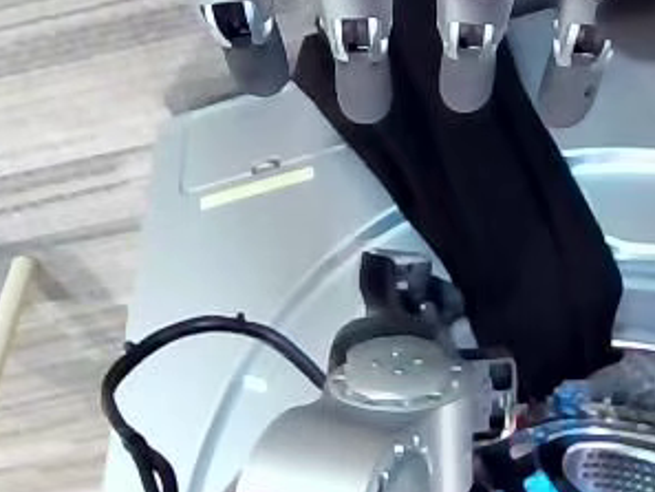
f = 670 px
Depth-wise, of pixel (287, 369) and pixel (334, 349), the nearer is pixel (334, 349).
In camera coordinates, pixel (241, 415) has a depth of 15.8 inches.
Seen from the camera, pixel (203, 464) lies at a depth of 15.4 inches.
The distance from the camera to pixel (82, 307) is 40.9 inches.
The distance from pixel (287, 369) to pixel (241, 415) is 1.3 inches.
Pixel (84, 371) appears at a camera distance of 47.2 inches.
